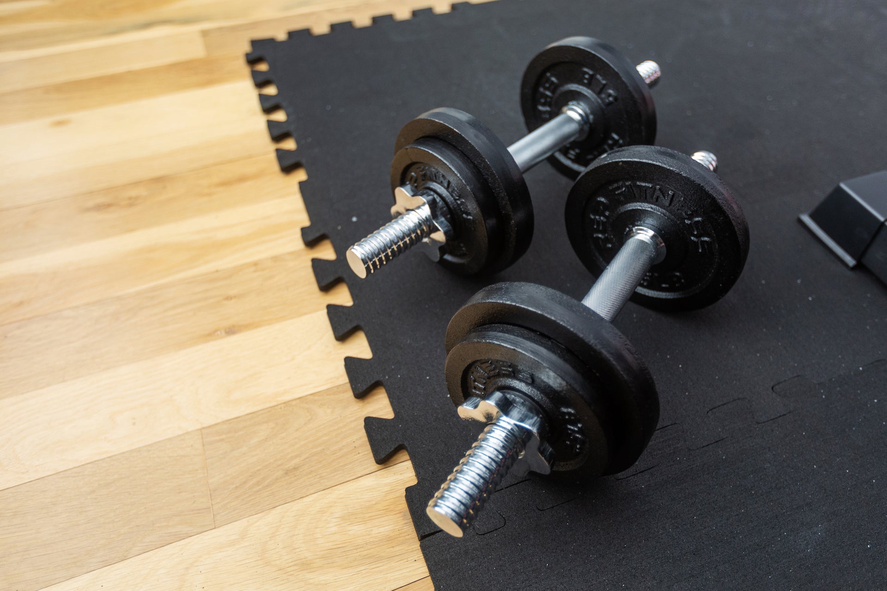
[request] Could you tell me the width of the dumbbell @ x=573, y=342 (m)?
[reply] Around 0.130 m.
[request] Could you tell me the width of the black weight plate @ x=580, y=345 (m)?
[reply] Around 0.135 m.
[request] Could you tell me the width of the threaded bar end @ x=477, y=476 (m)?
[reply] Around 0.027 m.
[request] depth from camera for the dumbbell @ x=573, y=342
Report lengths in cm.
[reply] Around 43.9 cm.
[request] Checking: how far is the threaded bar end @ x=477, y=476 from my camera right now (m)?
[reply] Around 0.432 m.
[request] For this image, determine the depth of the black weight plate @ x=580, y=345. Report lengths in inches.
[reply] Around 17.2 in.
